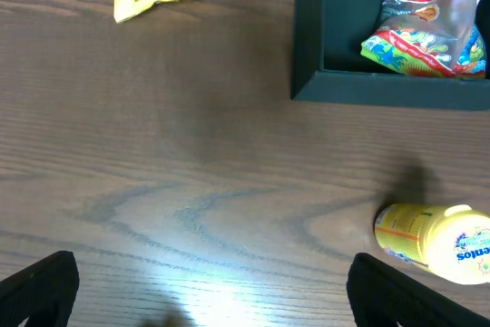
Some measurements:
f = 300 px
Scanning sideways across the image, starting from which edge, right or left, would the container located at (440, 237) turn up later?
left
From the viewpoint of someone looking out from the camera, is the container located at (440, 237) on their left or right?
right
